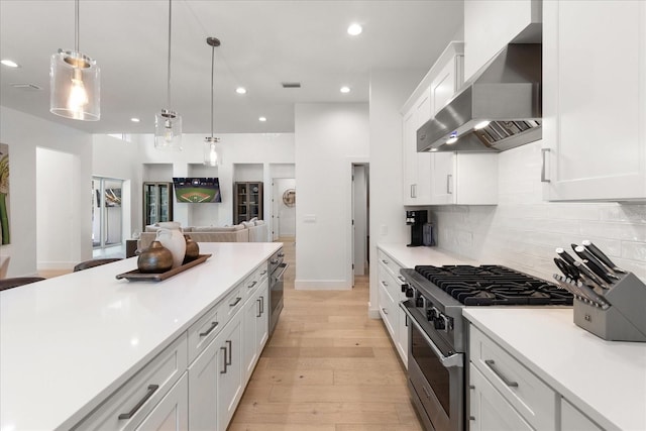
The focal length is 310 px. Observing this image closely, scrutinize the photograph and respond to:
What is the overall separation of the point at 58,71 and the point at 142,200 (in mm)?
9911

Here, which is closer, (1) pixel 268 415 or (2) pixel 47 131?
(1) pixel 268 415

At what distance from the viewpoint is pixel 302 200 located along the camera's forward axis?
5020 mm

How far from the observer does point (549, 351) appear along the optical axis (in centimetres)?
90

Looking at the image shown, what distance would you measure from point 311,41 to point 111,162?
8594 millimetres

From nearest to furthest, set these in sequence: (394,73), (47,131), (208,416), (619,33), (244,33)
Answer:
(619,33)
(208,416)
(244,33)
(394,73)
(47,131)

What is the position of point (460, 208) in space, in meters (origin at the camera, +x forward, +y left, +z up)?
(2.84, -1.25, 0.06)

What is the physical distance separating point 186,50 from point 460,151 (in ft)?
9.86

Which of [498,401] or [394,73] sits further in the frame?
[394,73]

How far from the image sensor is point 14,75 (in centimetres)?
399

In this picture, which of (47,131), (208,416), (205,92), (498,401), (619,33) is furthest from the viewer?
(47,131)

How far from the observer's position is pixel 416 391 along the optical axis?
1.87 meters

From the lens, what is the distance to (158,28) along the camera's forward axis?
9.73 ft

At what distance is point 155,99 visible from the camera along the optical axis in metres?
4.91

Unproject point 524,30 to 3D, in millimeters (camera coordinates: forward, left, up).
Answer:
(1293, -834, 765)

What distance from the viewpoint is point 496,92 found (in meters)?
1.33

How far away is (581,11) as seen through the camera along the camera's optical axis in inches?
39.4

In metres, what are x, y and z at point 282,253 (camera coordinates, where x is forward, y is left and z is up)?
(3.58, 0.47, -0.44)

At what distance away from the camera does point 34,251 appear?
5875mm

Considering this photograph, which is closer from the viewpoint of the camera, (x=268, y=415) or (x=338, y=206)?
(x=268, y=415)

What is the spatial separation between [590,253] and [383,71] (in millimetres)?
3353

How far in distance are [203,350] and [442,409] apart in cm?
112

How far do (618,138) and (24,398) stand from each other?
63.5 inches
